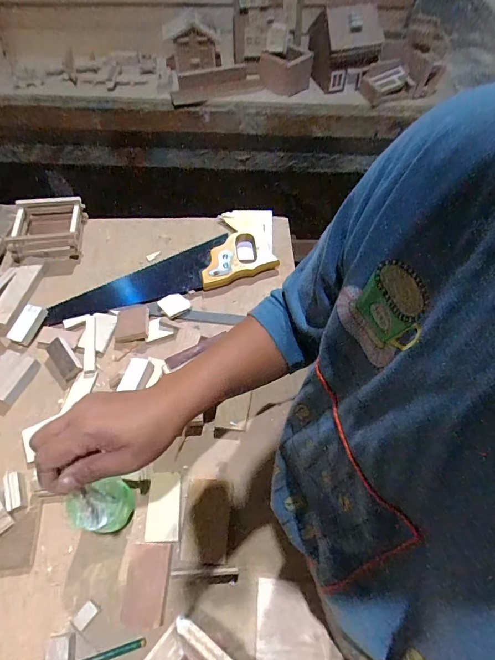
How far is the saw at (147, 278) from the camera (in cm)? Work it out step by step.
Edge pixels: (46, 314), (226, 240)
Actual span ≈ 34.0 cm
Span in pixels = sqrt((226 - 46)^2 + (314 - 240)^2) = 195 px
Focal length ≈ 380 px
Distance = focal length * actual span / span in pixels = 380 * 34.0 / 195 = 66.3 cm
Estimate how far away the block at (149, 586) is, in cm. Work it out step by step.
Edge pixels: (151, 543), (139, 630)
Actual span ≈ 9.8 cm
Span in pixels = sqrt((151 - 139)^2 + (630 - 543)^2) = 88 px
Distance = focal length * actual span / span in pixels = 380 * 9.8 / 88 = 42.3 cm
